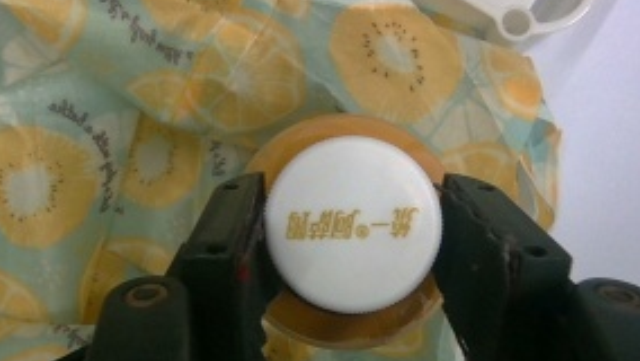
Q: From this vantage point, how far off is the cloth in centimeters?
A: 17.3 centimetres.
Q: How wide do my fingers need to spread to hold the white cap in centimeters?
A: 3.2 centimetres.
